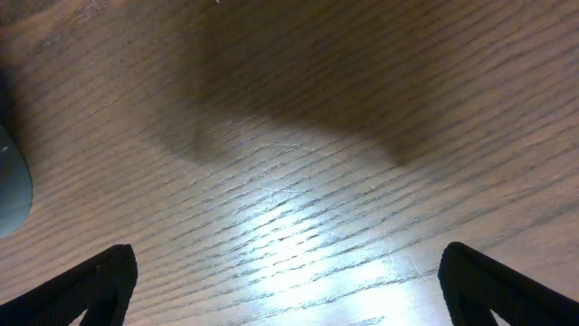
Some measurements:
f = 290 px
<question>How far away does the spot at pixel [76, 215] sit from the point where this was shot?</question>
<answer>Roughly 0.151 meters</answer>
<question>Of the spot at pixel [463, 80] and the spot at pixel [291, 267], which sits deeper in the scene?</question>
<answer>The spot at pixel [291, 267]</answer>
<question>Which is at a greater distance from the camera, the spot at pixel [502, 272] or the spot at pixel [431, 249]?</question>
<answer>The spot at pixel [431, 249]</answer>
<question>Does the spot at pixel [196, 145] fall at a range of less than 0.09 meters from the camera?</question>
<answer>Nope</answer>
